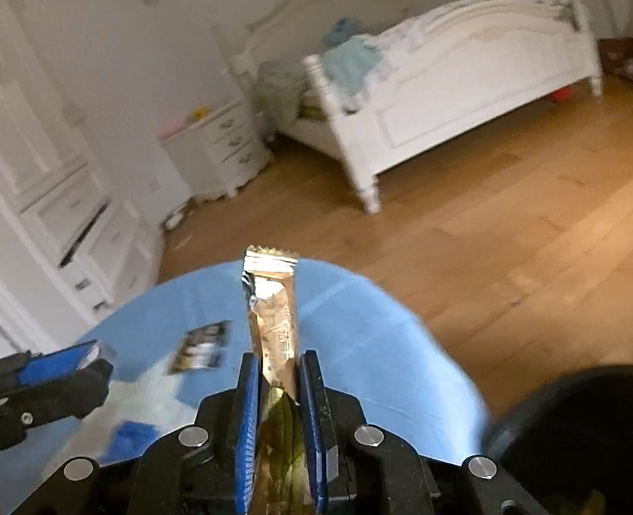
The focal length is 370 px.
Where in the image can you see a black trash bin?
(611, 454)

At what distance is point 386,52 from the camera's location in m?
1.269

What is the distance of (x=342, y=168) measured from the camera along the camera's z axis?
215.4cm

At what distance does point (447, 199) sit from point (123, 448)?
145.0 centimetres

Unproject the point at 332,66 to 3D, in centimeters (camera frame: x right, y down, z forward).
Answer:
(7.8, -74.3, 130.9)

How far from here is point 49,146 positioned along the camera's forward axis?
1.283m

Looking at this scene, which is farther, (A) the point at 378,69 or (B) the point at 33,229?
(A) the point at 378,69

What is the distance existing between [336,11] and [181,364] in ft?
11.724

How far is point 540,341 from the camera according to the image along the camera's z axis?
782mm

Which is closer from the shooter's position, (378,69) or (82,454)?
(82,454)

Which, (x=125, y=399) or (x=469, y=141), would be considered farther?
(x=469, y=141)

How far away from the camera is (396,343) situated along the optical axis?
0.251 metres

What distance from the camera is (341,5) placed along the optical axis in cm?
292.8

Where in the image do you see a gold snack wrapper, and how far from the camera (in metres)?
(274,316), 0.132 metres

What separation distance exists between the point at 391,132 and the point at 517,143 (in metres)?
0.710

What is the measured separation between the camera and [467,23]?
4.380 feet

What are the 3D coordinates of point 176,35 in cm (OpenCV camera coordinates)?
(-111.4, -190.9, 256.5)

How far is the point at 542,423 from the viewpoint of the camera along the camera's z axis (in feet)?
0.913

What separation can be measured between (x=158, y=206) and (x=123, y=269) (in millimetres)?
1287
